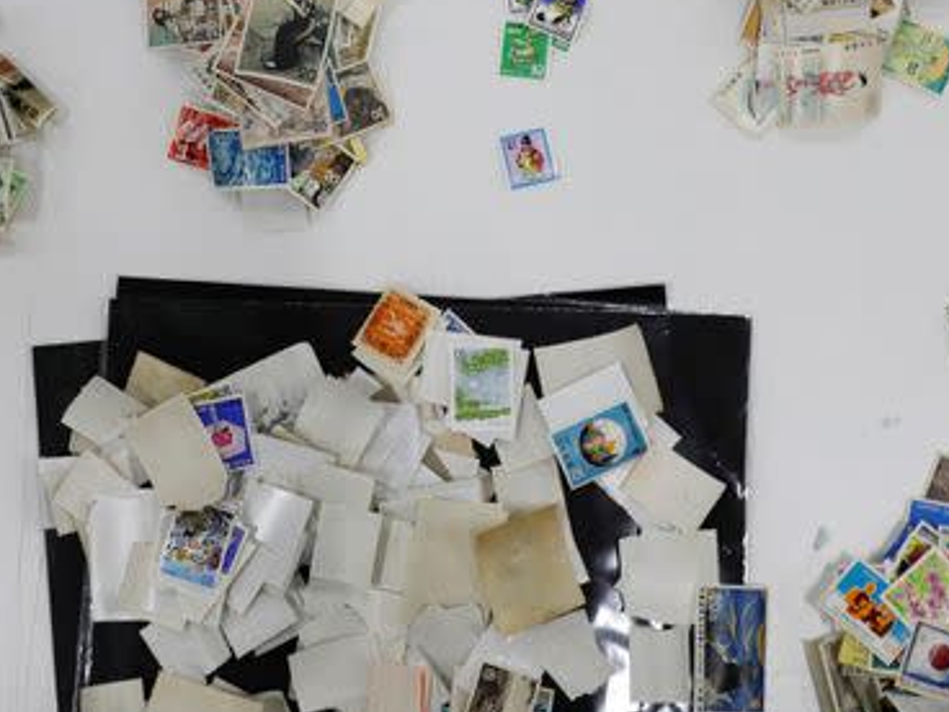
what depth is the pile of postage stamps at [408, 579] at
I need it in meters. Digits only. 0.568
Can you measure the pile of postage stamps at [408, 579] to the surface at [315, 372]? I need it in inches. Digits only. 3.4
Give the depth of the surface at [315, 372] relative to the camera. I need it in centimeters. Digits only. 57.8
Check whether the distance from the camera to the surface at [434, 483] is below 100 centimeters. Yes.
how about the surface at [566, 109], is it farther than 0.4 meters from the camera Yes.
